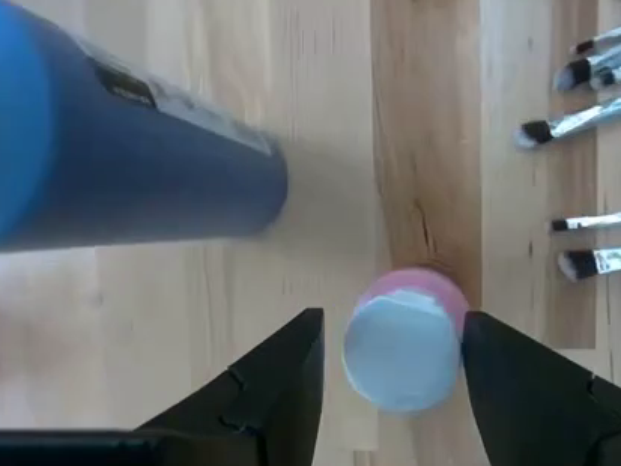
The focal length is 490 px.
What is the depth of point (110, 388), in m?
0.235
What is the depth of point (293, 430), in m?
0.077
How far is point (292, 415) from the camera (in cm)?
7.5
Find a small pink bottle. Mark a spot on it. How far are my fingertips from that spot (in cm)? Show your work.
Where the fingertips would meet: pixel (396, 342), depth: about 11.0 cm
Small pink bottle: pixel (403, 343), depth: about 10.6 cm
Ahead = object depth - fingertip depth = 10.6 - 11.0 = -0.4 cm
Right of the fingertips: about 0.1 cm
Down from the fingertips: about 0.0 cm
Straight-line distance = sqrt(ahead^2 + right^2 + down^2) = sqrt((-0.4)^2 + 0.1^2 + 0.0^2) = 0.4 cm
